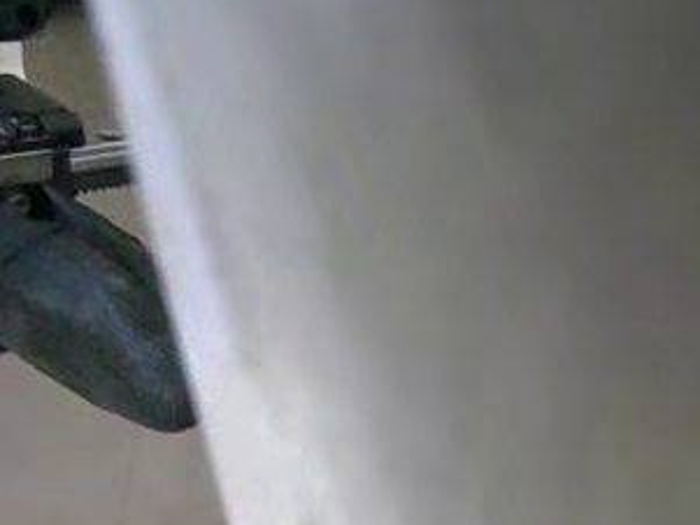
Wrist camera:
camera to the spot at pixel (3, 121) distance pls
21.5 centimeters
Given 40 centimeters, is the spot at pixel (50, 300) nearer the camera than that?
yes
How far is it from the spot at pixel (56, 300) over to the spot at pixel (517, 117)?
15.7 centimeters
